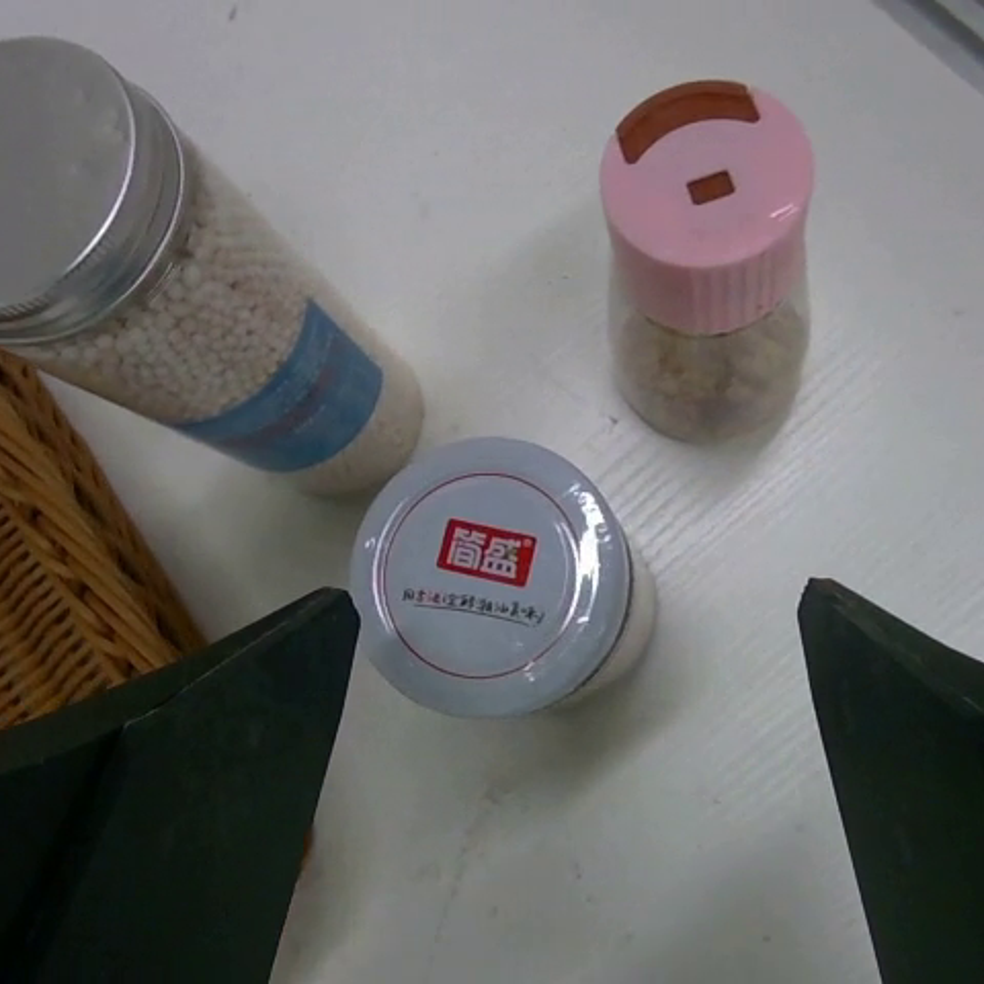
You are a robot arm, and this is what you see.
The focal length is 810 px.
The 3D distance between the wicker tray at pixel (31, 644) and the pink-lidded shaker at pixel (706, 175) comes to 27.3 centimetres.
